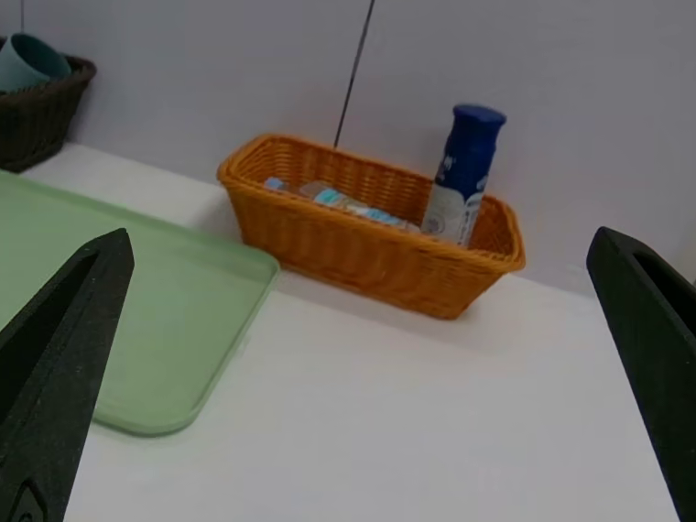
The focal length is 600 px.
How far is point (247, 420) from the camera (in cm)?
39.4
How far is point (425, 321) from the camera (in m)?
0.563
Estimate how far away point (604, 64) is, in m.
0.595
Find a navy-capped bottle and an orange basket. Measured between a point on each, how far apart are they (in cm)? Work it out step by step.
Navy-capped bottle: pixel (462, 174), depth ≈ 54.8 cm
Orange basket: pixel (426, 275), depth ≈ 53.8 cm
Offset across the image ≈ 10.0 cm
Depth offset = 54.8 - 53.8 = 1.0 cm
Total distance = √(offset across the image² + depth offset²) = √(10.0² + 1.0²) = 10.0 cm
